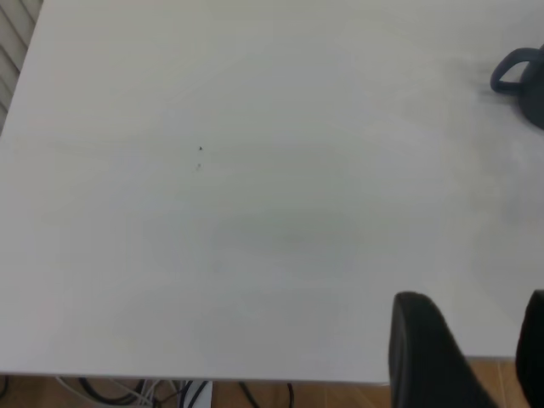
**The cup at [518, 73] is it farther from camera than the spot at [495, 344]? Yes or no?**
Yes

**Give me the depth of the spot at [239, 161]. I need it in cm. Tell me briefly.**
The spot at [239, 161] sits 55.4 centimeters from the camera.

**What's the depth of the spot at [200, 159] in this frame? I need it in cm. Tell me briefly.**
The z-distance from the camera to the spot at [200, 159] is 55.6 centimeters.

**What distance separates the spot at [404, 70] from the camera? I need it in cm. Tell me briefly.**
The estimated depth of the spot at [404, 70] from the camera is 60.4 centimeters.

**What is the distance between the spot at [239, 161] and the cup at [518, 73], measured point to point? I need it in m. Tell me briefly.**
As the crow flies, the spot at [239, 161] to the cup at [518, 73] is 0.332 meters.

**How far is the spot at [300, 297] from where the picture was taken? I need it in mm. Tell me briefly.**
Looking through the camera, the spot at [300, 297] is about 486 millimeters away.

